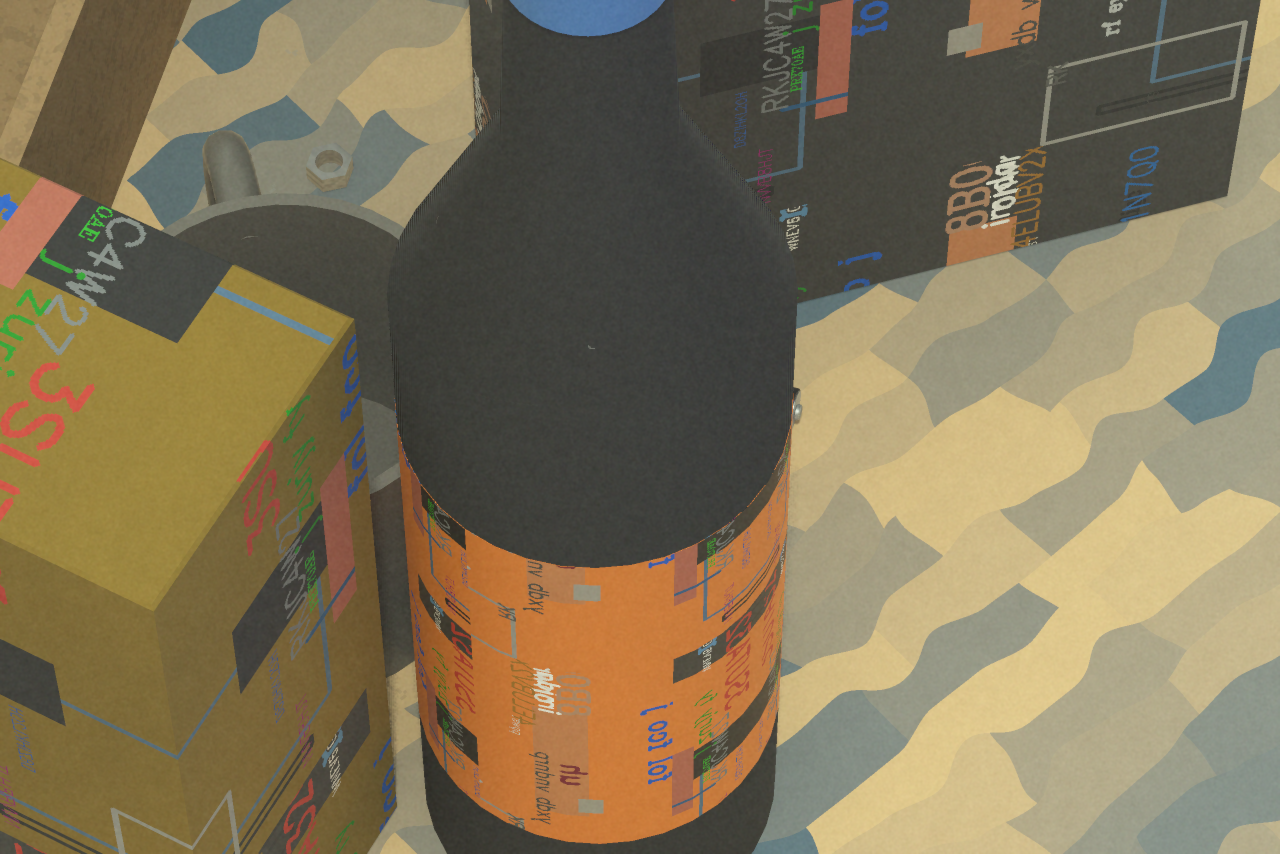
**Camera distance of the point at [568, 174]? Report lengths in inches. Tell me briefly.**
About 34.0 in.

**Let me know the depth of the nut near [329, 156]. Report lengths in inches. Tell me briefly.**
45.8 in from the camera.

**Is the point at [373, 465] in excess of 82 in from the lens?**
No

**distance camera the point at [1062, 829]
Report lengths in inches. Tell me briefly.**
42.2 in.

